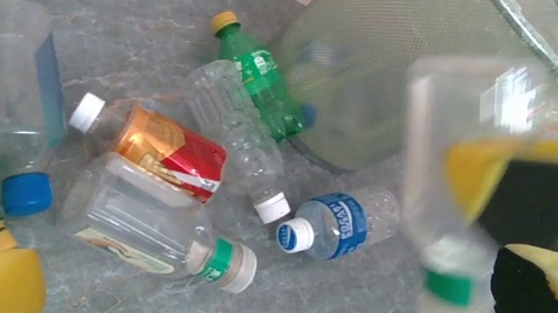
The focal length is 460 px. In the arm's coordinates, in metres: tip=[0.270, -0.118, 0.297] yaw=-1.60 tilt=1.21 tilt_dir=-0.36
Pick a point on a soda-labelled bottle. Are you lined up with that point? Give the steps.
Soda-labelled bottle: pixel (257, 69)
Going straight down, the gripper lands: below the image
Error right in the image ≈ 0.173 m
Error up in the image ≈ 0.290 m
Image right, in the arm's axes = (cos(yaw), sin(yaw)) = (cos(-1.60), sin(-1.60)) = (-0.029, -1.000)
Image up, in the arm's axes = (-sin(yaw), cos(yaw)) = (1.000, -0.029)
Move = error right × image right + error up × image up = 0.173 × (-0.029, -1.000) + 0.290 × (1.000, -0.029) = (0.285, -0.181) m
Target = tip + move = (0.270, -0.118) + (0.285, -0.181) = (0.555, -0.299) m
Length of the move = √(0.285² + (-0.181)²) = 0.338 m
Lined up (within 0.02 m)? 0.338 ≥ 0.02, so no
